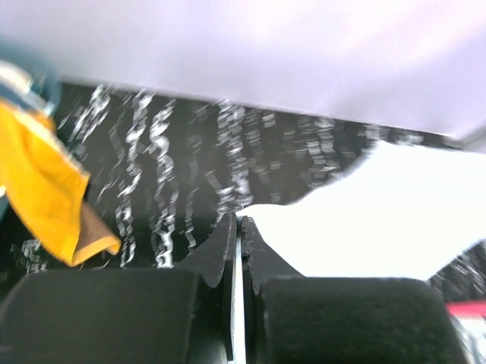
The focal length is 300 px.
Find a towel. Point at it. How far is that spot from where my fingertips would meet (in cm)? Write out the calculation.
Where the fingertips would meet: at (240, 223), depth: about 14.9 cm
Towel: at (44, 181), depth: about 36.8 cm
Ahead = object depth - fingertip depth = 36.8 - 14.9 = 21.9 cm
Right of the fingertips: about -24.9 cm
Down from the fingertips: about -2.3 cm
Total distance = sqrt(ahead^2 + right^2 + down^2) = sqrt(21.9^2 + (-24.9)^2 + (-2.3)^2) = 33.2 cm
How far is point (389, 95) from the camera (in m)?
0.609
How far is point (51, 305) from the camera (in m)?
0.031
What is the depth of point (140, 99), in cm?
54.5
